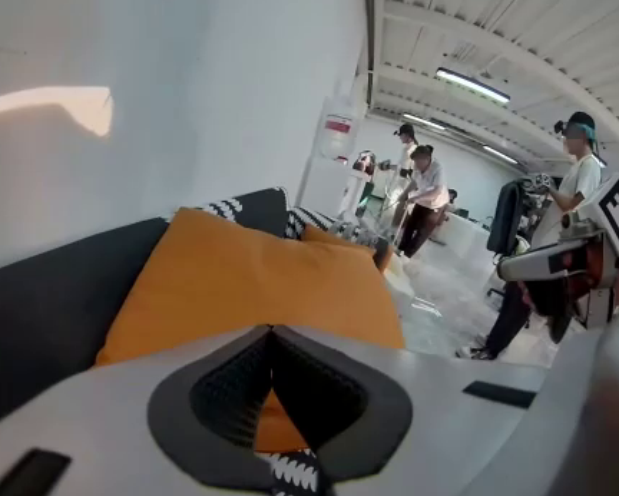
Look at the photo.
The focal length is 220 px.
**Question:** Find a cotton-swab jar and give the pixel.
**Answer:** not in this picture

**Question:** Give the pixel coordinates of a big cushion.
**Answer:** (237,285)

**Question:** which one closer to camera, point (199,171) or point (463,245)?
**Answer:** point (199,171)

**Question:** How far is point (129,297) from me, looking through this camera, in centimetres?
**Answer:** 25.6

